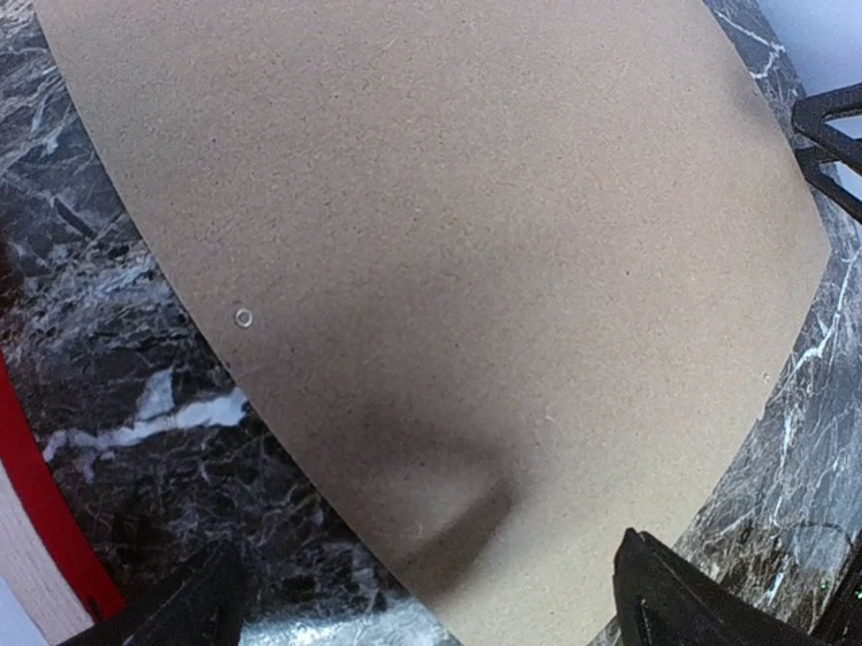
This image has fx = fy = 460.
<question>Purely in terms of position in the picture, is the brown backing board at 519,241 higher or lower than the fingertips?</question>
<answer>In the picture, the brown backing board at 519,241 appears higher than the fingertips.</answer>
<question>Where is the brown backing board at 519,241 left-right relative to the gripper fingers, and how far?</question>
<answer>25 millimetres right, roughly.</answer>
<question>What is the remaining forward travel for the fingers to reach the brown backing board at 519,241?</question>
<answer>Close to 63 millimetres.</answer>
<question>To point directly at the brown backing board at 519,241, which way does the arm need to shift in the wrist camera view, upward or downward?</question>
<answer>Up.</answer>
